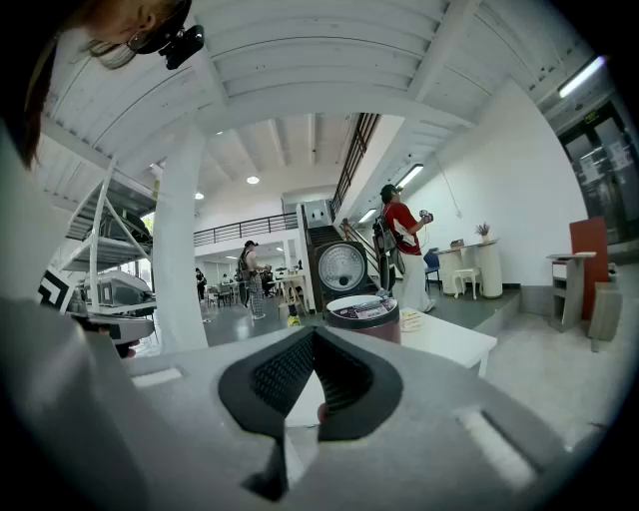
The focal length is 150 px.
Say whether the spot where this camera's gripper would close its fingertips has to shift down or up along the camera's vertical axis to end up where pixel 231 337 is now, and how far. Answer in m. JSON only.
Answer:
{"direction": "down", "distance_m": 1.311}

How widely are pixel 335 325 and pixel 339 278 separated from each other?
0.333m

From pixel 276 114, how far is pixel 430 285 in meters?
3.932

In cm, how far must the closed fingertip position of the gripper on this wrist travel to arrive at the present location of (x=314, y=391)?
42.1

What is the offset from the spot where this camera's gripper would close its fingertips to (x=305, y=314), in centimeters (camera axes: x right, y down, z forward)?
(-20.1, 111.8, 256.0)

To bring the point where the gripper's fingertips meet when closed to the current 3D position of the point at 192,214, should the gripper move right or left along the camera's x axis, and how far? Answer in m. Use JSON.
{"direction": "left", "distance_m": 1.039}

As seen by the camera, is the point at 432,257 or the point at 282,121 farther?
the point at 282,121

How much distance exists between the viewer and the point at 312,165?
21.486 feet

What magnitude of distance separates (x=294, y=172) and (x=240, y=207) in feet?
9.660

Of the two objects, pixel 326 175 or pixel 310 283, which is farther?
pixel 326 175

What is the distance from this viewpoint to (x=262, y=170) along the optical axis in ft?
20.925

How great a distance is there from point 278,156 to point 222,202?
331.0cm

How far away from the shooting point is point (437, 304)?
1.846 m

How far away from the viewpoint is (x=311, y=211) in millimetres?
6735

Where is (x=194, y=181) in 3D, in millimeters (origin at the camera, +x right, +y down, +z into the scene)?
(-1093, -634, 1059)

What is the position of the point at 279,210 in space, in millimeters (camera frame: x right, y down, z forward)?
(-1640, -1842, 6419)

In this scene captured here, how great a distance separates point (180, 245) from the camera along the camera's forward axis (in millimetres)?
906

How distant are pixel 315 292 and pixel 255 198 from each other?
5520 millimetres

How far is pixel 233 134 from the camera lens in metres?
3.925

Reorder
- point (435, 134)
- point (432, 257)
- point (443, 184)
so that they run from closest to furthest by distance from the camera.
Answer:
1. point (435, 134)
2. point (443, 184)
3. point (432, 257)

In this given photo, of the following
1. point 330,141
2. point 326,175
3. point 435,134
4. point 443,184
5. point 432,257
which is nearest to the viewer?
point 435,134

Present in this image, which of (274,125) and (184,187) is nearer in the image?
(184,187)

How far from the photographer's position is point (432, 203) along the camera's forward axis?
101.99 inches

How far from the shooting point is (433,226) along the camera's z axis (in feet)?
8.829

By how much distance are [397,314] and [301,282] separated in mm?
2590

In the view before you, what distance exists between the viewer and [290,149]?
18.187ft

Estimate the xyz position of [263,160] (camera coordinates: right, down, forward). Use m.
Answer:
(-2.278, -3.935, 5.699)
